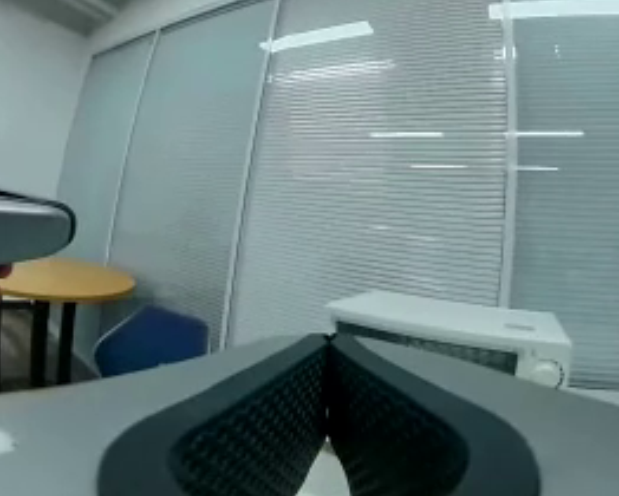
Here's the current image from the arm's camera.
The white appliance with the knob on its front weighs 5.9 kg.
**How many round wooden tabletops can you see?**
Just one

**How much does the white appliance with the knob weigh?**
The white appliance weighs 5.9 kg.

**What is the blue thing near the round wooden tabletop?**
It is a chair.

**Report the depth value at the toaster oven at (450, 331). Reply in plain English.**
That's 0.54 metres.

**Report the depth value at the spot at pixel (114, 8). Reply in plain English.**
The spot at pixel (114, 8) sits about 2.47 metres away.

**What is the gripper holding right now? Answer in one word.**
Nothing

